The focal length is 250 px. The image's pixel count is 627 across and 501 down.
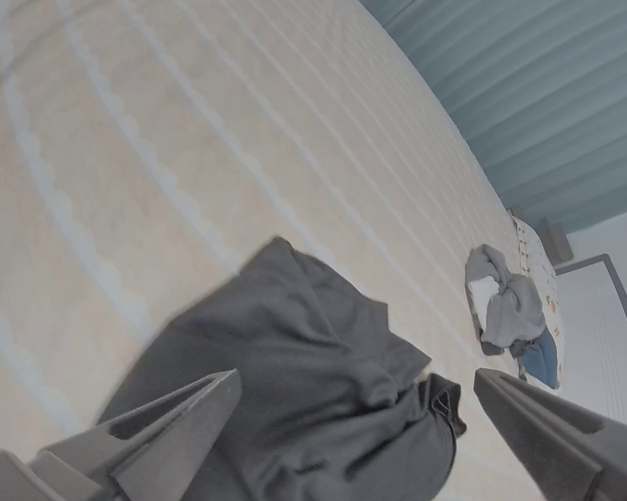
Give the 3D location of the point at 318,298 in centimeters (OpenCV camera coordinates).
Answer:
(0.4, 4.0, 21.5)

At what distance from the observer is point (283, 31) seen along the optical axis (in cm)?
35.6

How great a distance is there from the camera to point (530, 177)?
3.714ft

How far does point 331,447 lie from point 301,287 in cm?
13.2

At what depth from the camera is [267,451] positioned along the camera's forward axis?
0.14 meters

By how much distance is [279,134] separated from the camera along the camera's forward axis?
0.903 feet

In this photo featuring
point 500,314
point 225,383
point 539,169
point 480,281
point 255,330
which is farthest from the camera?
point 539,169

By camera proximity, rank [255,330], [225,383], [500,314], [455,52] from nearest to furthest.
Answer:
1. [225,383]
2. [255,330]
3. [500,314]
4. [455,52]

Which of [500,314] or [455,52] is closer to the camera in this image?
[500,314]

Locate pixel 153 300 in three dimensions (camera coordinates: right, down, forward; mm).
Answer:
(-105, 32, 154)

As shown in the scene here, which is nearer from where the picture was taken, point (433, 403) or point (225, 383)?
point (225, 383)

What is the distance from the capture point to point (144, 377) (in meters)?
0.13

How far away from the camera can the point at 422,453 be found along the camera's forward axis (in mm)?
204

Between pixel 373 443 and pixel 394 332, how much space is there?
12.5 cm

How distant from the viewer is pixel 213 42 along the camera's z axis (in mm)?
257

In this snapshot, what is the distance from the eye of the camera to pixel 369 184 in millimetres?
348

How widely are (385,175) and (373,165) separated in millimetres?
27

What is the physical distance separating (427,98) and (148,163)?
97.3 centimetres

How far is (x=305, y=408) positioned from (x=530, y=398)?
15.9 centimetres

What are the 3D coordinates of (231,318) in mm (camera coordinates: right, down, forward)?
(-55, 45, 166)

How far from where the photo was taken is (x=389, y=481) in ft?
0.60

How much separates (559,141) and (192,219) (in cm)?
168.0
